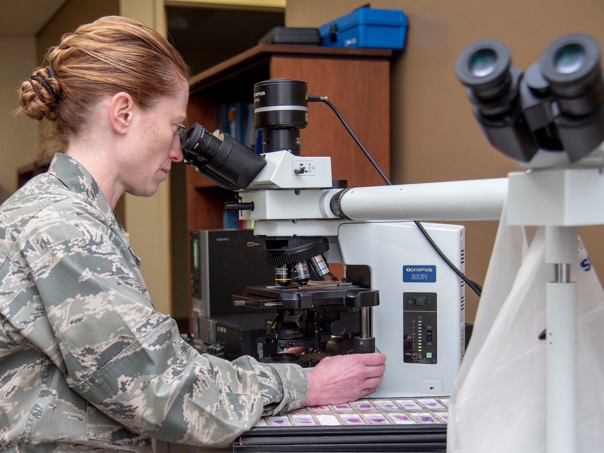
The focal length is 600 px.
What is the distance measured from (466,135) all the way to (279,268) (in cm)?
76

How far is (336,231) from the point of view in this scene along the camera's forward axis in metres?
1.17

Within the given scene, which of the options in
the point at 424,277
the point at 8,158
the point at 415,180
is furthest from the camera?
the point at 8,158

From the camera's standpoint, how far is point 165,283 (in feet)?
10.7

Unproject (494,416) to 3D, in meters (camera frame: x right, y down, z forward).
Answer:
(0.21, 0.21, 0.66)

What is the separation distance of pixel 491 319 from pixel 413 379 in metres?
0.42

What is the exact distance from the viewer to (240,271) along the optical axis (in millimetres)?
1649

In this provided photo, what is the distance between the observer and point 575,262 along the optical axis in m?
0.58

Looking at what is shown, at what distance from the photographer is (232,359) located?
141cm

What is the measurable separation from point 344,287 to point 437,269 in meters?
0.17

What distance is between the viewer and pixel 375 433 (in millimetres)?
874

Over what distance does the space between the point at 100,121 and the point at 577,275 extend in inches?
29.2

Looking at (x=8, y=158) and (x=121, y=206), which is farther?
(x=8, y=158)

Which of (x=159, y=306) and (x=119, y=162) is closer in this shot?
(x=119, y=162)

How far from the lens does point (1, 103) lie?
5106 mm

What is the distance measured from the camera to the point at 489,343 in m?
0.66

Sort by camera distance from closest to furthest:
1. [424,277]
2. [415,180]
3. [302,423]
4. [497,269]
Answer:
[497,269] < [302,423] < [424,277] < [415,180]

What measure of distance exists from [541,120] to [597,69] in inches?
2.6

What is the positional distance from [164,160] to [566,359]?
2.46ft

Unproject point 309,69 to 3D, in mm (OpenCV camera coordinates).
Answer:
(23, -470, 1792)

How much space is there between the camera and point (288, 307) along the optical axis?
104 cm

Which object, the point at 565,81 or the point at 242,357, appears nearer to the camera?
the point at 565,81

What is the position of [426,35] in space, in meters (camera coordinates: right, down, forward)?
(0.37, -0.56, 1.78)
